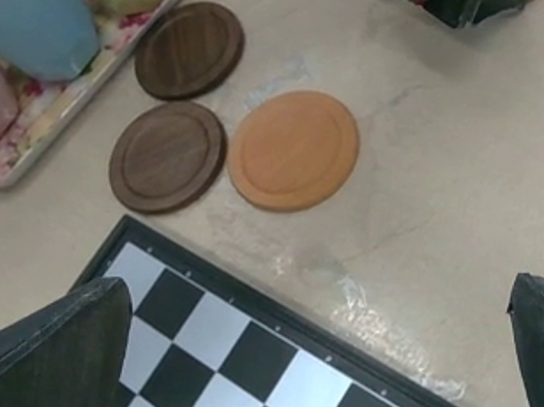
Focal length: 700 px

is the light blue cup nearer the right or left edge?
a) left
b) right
a)
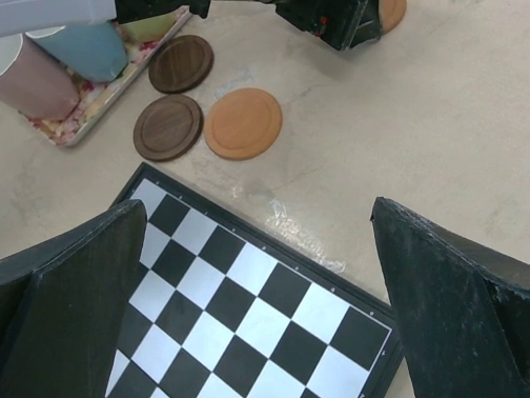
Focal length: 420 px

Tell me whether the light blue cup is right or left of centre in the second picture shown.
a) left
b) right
a)
